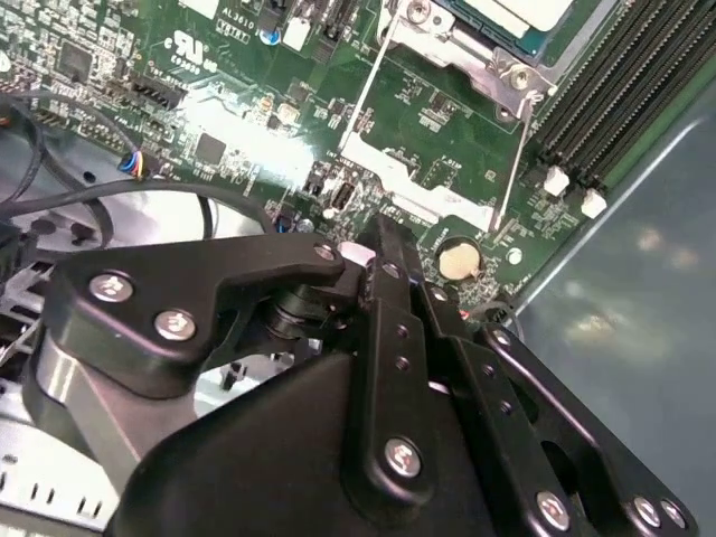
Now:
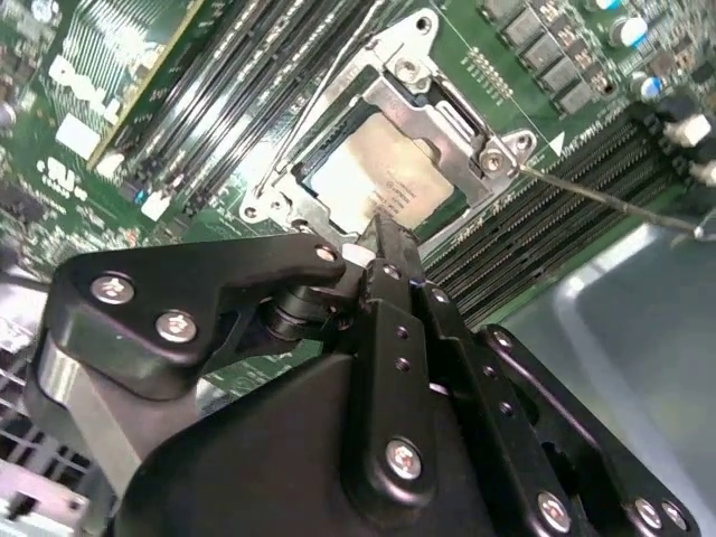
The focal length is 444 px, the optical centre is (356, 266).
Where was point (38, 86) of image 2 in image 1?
out of view
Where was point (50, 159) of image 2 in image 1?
[177, 32]
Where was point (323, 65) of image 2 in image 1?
out of view
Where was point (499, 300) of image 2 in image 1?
[682, 76]
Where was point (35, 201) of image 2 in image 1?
[168, 88]
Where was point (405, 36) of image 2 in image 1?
out of view
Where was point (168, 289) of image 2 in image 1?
on the gripper
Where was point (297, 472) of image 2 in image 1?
on the gripper
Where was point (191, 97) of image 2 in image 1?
out of view
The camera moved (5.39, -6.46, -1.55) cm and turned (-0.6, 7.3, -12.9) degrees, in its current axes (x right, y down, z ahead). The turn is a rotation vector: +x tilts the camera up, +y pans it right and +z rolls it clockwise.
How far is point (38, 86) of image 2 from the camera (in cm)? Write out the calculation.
Match in image 1: out of view, so can't triangulate
Estimated depth ≈ 15.9 cm
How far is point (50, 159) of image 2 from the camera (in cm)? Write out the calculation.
Match in image 1: (177, 32)
Lens distortion: small
Corrected for the turn = (177, 32) rotated by (0.6, -7.3, 12.9) degrees = (169, -30)
Disparity in y = -30 − 159 = -189 px
Pixels from centre = -30 − 266 = -296 px
Depth = (focal length × move down − pixels from centre × move ahead) ÷ disparity = (444 × (-6.46) − (-296) × (-1.55)) ÷ (-189) = (-2868.24 − 458.8) ÷ (-189) = -3327.04 ÷ (-189) = 17.6 cm
